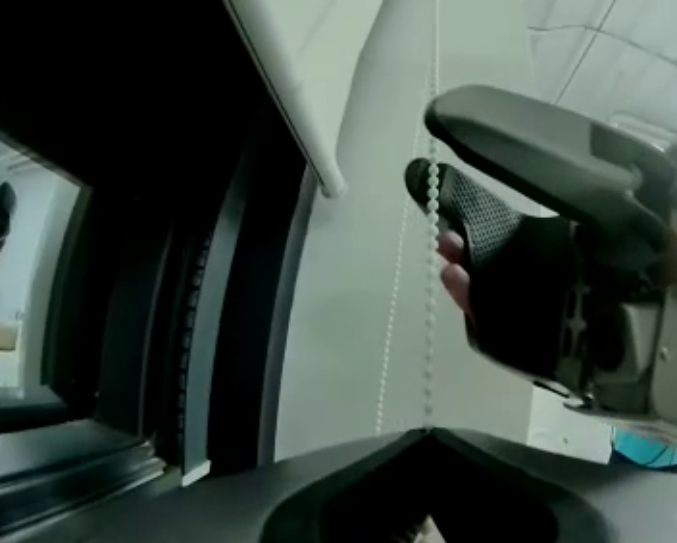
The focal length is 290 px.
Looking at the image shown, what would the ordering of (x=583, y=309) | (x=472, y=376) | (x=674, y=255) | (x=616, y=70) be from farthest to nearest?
(x=616, y=70)
(x=472, y=376)
(x=583, y=309)
(x=674, y=255)

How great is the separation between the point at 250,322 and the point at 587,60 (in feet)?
6.609

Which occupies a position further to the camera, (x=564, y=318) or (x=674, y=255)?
(x=564, y=318)

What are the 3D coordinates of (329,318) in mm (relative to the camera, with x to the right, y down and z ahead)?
(-8, 42, 264)

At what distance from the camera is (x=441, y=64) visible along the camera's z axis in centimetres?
30.4

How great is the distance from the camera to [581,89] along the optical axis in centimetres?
121.2

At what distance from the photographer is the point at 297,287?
278 mm

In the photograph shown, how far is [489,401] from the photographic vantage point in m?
0.208

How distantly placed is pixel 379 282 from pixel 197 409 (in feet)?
0.593

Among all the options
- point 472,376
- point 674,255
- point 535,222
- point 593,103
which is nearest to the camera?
point 674,255

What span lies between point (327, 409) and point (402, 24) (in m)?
0.485

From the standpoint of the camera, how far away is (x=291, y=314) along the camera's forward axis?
27.4 cm

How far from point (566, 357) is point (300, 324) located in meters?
0.216

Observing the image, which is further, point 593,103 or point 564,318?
point 593,103

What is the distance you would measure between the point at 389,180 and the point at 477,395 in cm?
22.0

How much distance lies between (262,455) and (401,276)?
198 millimetres

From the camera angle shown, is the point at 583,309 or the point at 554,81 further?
the point at 554,81

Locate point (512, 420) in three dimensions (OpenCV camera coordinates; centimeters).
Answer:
(14.3, 13.0, 19.9)

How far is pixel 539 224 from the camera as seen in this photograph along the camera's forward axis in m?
0.126

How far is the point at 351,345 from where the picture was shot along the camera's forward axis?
25.4cm

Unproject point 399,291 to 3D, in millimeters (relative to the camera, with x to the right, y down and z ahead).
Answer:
(53, 18, 254)

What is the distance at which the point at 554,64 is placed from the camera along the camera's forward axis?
1.170 m

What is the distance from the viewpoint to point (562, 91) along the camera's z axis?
4.263 ft
